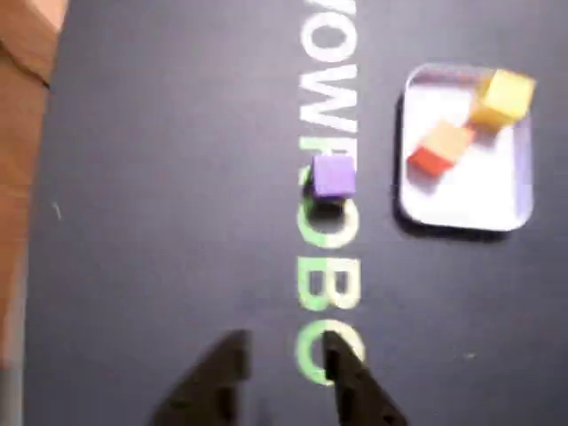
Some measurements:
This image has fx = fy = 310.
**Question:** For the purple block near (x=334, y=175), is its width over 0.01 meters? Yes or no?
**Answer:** yes

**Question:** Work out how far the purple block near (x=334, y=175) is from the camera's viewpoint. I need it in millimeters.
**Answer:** ~215 millimeters

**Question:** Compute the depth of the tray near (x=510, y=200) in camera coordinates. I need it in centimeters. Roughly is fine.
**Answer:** ~24 centimeters

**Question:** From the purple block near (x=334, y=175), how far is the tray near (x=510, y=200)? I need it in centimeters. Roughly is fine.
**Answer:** ~14 centimeters

